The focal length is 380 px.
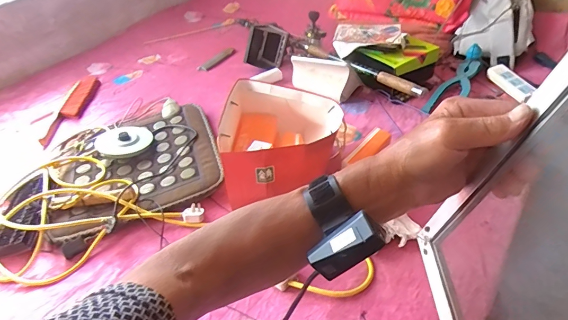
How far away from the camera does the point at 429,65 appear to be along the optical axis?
4.072 feet

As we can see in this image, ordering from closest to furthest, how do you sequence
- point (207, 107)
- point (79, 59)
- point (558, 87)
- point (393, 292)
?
point (558, 87)
point (393, 292)
point (207, 107)
point (79, 59)

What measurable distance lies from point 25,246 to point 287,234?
0.780 meters

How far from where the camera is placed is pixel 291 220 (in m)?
0.359

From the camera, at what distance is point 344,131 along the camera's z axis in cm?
98.1

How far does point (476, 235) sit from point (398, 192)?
546mm

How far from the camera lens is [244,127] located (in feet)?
3.195

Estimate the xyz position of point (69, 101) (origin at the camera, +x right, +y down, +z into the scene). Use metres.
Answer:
(-0.745, -0.202, 1.315)

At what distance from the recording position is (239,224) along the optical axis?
1.211ft

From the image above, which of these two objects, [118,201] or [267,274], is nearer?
[267,274]

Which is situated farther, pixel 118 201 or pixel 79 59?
pixel 79 59

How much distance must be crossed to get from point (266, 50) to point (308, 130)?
592 millimetres

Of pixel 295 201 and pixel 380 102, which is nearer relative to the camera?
pixel 295 201

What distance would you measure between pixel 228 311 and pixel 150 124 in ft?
2.236

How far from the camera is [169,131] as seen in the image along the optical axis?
1136mm

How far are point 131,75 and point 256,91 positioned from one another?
30.89 inches

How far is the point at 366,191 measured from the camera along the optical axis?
1.141ft

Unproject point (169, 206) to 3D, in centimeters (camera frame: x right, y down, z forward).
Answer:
(-27.5, 11.2, 90.7)

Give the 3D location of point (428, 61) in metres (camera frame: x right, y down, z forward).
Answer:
(0.468, -0.317, 1.221)

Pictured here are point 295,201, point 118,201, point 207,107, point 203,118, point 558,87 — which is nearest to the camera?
point 558,87

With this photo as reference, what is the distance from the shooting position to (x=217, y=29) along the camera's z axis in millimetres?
1807

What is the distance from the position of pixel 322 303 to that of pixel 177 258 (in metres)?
0.436

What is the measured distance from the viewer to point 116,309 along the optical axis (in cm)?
28.1
